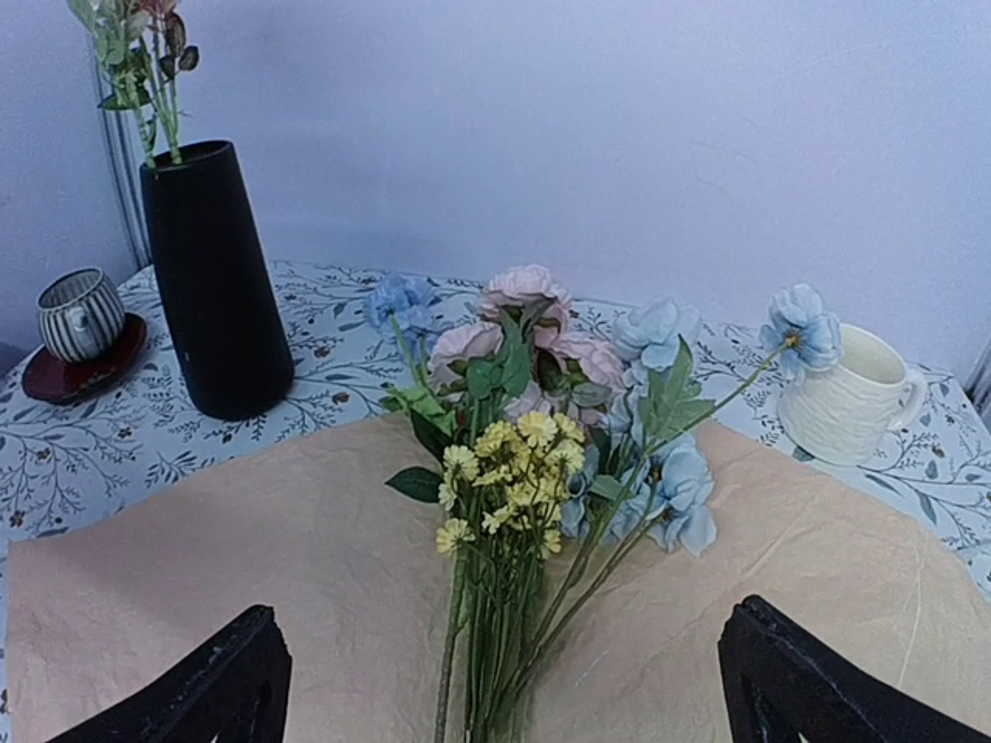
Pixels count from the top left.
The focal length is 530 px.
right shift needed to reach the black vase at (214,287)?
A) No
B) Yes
A

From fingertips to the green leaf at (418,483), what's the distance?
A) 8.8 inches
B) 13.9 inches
A

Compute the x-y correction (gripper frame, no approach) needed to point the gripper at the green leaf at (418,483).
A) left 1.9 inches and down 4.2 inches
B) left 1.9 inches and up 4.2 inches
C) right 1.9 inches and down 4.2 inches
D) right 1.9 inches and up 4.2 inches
A

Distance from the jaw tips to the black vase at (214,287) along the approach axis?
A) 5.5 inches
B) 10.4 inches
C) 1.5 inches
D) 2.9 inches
B

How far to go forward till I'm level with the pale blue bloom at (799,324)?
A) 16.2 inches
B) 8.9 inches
B

